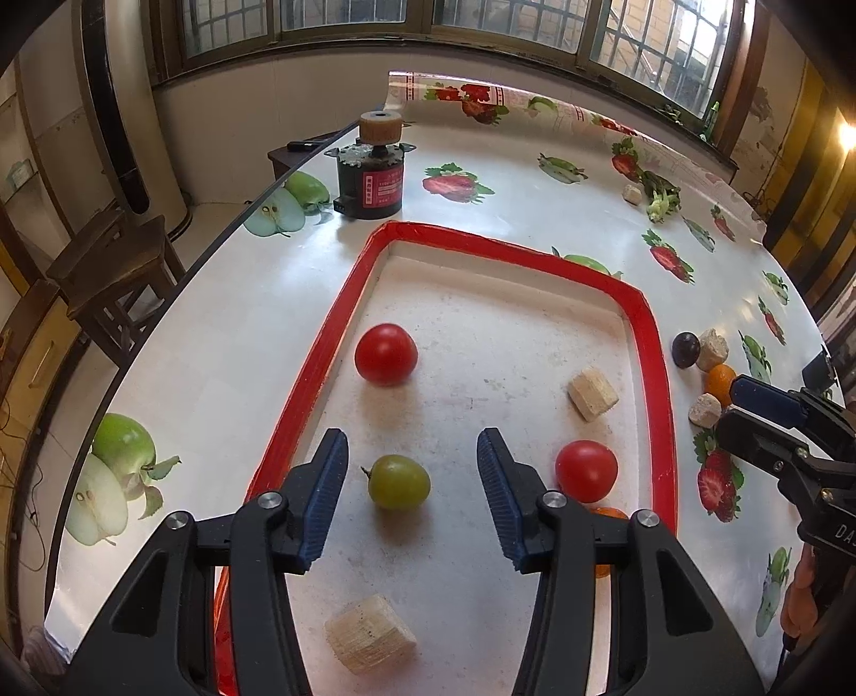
A vertical line starts at the photo's centre and slides sideways. To cross the orange fruit at pixel (602, 571) before reaching a side edge, which way should it slide, right or left?
=> right
After rotating this photo by 360 degrees, is the orange fruit at pixel (602, 571) to the right or left of the green grape at pixel (399, 484)?
=> right
